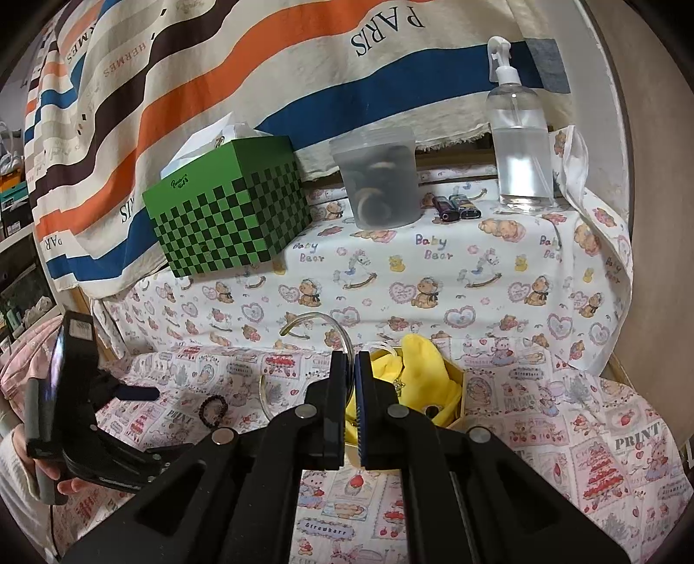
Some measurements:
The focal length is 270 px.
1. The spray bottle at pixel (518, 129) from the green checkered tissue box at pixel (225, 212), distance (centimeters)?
~33.5 centimeters
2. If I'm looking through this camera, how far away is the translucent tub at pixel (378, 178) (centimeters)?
~24.9 centimeters
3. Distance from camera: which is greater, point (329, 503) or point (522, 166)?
Point (522, 166)
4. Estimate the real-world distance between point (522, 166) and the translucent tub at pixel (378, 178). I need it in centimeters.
~17.3 centimeters
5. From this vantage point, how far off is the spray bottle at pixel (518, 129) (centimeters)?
~21.0 centimeters
